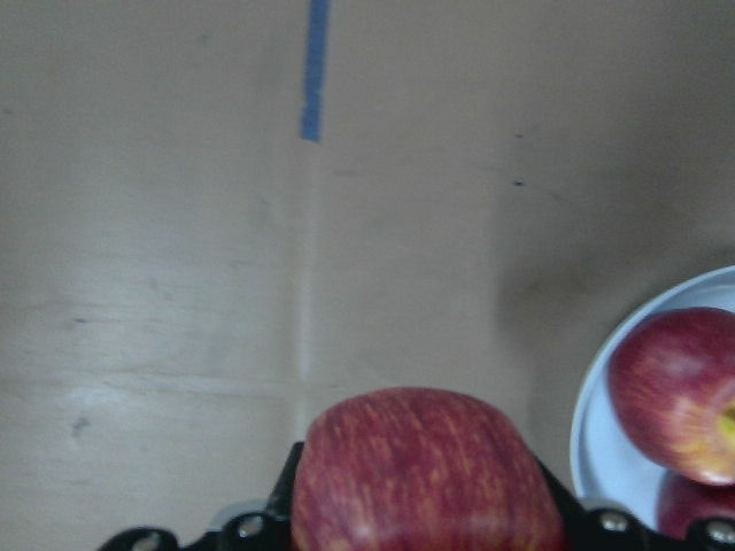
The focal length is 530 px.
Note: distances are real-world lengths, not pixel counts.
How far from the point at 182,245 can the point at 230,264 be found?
0.027m

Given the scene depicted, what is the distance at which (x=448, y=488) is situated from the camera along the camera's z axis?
0.118 metres

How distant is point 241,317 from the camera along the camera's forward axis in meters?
0.283

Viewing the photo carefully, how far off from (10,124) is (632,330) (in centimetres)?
32.5

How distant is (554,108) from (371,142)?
9.2cm

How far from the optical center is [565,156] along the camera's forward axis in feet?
0.882

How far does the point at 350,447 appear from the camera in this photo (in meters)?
0.130

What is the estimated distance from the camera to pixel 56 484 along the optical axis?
30.0 cm

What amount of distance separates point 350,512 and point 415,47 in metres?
0.219

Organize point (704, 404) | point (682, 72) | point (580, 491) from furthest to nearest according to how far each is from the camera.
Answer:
point (580, 491), point (682, 72), point (704, 404)

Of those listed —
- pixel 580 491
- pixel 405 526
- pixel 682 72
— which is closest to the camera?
pixel 405 526

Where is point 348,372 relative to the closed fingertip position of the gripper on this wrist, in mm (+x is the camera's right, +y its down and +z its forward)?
(-23, -6, 129)

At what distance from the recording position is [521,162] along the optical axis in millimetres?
269

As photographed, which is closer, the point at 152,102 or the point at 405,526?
the point at 405,526

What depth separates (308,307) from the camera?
283 millimetres

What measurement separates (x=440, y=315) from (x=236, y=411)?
0.124 meters

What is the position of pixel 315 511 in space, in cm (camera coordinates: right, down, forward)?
(-1.2, 5.2, 11.8)

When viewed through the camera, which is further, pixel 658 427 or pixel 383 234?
pixel 383 234

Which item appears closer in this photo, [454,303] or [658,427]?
[658,427]

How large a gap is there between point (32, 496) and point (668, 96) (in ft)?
1.323

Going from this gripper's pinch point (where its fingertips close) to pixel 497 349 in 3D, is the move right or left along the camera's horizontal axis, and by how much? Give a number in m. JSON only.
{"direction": "right", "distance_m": 0.057}

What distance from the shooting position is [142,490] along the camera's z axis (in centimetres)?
30.1

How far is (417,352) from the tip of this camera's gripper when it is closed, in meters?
0.129

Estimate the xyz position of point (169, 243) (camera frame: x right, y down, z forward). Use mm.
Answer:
(-103, -17, 276)

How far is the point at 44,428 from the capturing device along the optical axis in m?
0.294

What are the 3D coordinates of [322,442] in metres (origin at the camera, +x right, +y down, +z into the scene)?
(-0.012, 0.043, 0.137)

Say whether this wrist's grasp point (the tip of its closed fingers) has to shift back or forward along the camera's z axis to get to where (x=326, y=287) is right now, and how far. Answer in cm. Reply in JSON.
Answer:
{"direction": "forward", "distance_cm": 12.0}
